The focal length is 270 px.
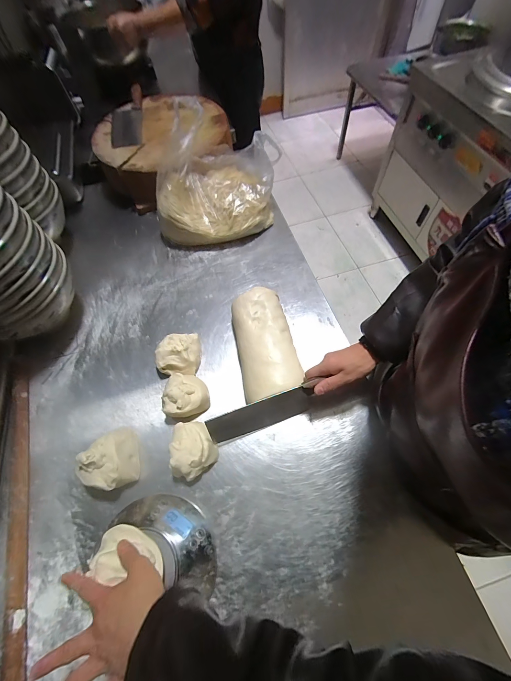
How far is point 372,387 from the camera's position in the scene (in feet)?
1.709

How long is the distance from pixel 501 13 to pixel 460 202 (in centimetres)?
116.2

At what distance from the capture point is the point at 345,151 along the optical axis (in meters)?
2.088

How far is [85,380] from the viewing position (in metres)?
0.572

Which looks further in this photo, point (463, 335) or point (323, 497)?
point (323, 497)

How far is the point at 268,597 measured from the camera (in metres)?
0.402

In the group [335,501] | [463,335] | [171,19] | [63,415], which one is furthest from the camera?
[171,19]

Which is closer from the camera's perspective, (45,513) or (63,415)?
(45,513)

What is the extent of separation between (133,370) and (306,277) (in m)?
0.460

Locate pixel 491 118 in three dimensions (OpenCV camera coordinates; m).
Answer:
(0.934, -0.877, 1.069)

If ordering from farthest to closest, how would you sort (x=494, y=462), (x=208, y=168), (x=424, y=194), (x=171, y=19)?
(x=424, y=194) > (x=171, y=19) > (x=208, y=168) > (x=494, y=462)

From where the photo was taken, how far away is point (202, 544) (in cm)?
41.8

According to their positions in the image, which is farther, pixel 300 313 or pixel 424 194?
pixel 424 194

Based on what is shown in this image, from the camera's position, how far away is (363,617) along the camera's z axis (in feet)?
1.278

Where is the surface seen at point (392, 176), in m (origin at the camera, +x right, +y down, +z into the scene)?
(0.763, -0.915, 1.505)

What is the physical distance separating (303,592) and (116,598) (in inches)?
10.54

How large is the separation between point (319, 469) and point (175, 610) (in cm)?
29.6

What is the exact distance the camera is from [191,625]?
0.787ft

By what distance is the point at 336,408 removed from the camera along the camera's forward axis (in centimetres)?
52.2

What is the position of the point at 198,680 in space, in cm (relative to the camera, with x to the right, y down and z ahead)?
(-4.3, 25.7, 20.4)

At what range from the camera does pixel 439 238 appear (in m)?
1.313

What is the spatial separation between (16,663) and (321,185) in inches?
94.93

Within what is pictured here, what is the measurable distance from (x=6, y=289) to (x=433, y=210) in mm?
1638
